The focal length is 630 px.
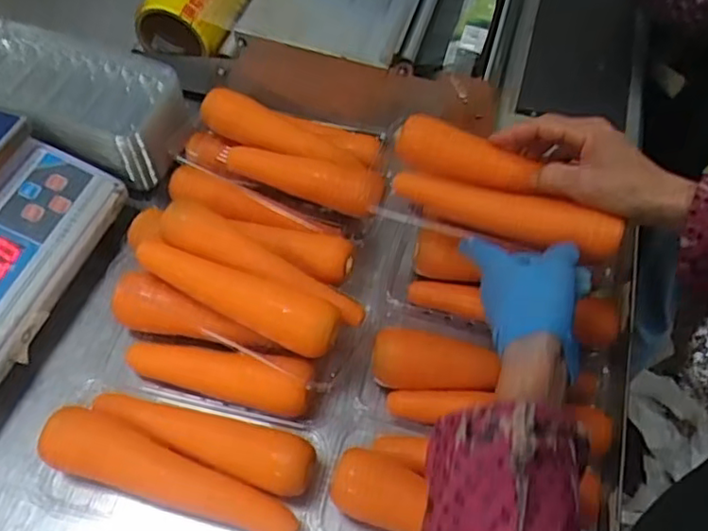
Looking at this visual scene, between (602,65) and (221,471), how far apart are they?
25.55 inches

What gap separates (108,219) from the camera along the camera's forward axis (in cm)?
63.9

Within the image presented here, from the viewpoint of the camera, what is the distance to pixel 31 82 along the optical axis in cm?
68.4

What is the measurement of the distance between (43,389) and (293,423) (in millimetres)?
237

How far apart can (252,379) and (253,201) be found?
7.30 inches

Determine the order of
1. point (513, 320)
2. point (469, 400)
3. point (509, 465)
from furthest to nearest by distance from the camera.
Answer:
1. point (469, 400)
2. point (513, 320)
3. point (509, 465)

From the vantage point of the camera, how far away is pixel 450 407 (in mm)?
542

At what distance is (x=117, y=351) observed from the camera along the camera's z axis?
59.1 centimetres

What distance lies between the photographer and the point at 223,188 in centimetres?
63.5

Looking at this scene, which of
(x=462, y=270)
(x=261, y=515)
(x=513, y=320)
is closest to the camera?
(x=513, y=320)

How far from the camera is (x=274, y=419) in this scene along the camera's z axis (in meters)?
0.537

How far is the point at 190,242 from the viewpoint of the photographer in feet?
1.839

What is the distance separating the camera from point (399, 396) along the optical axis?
54.9cm

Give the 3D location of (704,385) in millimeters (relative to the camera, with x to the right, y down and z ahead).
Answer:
(837, 285, 1507)

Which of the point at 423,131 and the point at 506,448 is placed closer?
the point at 506,448

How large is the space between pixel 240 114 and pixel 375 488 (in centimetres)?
39.8

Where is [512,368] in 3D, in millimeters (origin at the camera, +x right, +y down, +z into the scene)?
(101, 66, 403)

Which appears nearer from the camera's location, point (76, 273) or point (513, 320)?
point (513, 320)

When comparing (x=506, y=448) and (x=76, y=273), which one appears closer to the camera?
(x=506, y=448)

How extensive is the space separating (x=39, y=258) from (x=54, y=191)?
7.6 cm

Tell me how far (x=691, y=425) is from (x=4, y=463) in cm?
141.4

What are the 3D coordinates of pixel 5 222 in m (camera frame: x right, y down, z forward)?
(-0.330, -0.041, 0.600)

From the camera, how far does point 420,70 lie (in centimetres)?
64.8
